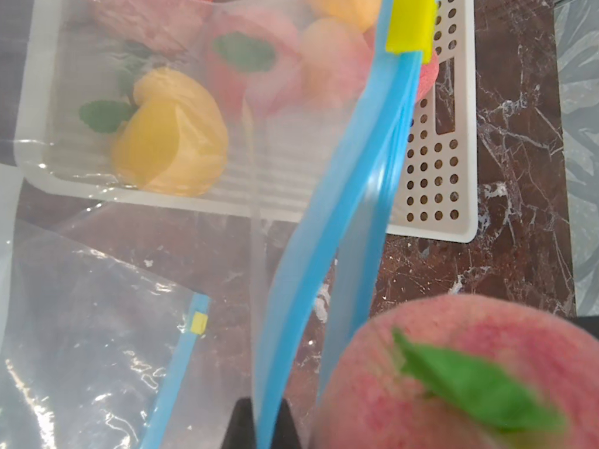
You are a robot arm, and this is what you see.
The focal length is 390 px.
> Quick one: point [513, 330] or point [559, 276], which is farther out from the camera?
Point [559, 276].
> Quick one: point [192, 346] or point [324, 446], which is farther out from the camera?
Point [192, 346].
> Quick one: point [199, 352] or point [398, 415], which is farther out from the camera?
Point [199, 352].
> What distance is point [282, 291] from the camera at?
0.080 m.
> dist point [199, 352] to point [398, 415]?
0.223 m.
